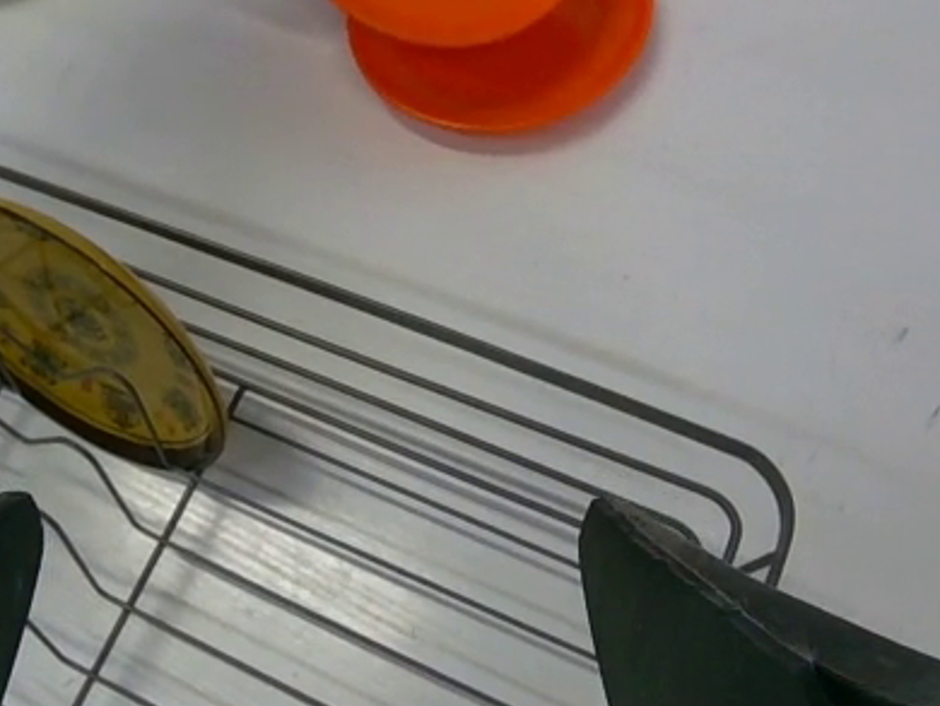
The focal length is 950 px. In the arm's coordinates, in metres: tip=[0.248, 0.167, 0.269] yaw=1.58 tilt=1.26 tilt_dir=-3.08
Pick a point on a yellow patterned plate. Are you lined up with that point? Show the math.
Yellow patterned plate: at (61, 331)
Going straight down, the gripper lands at: (445, 676)
Gap right in the picture ~ -0.142 m
Gap up in the picture ~ 0.128 m
Picture right, in the arm's axes = (cos(yaw), sin(yaw)) = (cos(1.58), sin(1.58)) = (-0.009, 1.000)
Picture up, in the arm's axes = (-sin(yaw), cos(yaw)) = (-1.000, -0.009)
Move = gap right * picture right + gap up * picture up = -0.142 * (-0.009, 1.000) + 0.128 * (-1.000, -0.009) = (-0.127, -0.143) m
New position = tip + move = (0.248, 0.167) + (-0.127, -0.143) = (0.121, 0.024) m
Length of the move = sqrt((-0.127)**2 + (-0.143)**2) = 0.191 m
Lined up (within 0.02 m)? 0.191 >= 0.02, so no
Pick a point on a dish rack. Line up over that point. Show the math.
Dish rack: at (707, 463)
Going straight down, the gripper lands at: (445, 676)
Gap right in the picture ~ 0.111 m
Gap up in the picture ~ 0.083 m
Picture right, in the arm's axes = (cos(yaw), sin(yaw)) = (cos(1.58), sin(1.58)) = (-0.009, 1.000)
Picture up, in the arm's axes = (-sin(yaw), cos(yaw)) = (-1.000, -0.009)
Move = gap right * picture right + gap up * picture up = 0.111 * (-0.009, 1.000) + 0.083 * (-1.000, -0.009) = (-0.084, 0.110) m
New position = tip + move = (0.248, 0.167) + (-0.084, 0.110) = (0.164, 0.277) m
Length of the move = sqrt((-0.084)**2 + 0.110**2) = 0.138 m
Lined up to begin with (within 0.02 m)? 0.138 >= 0.02, so no
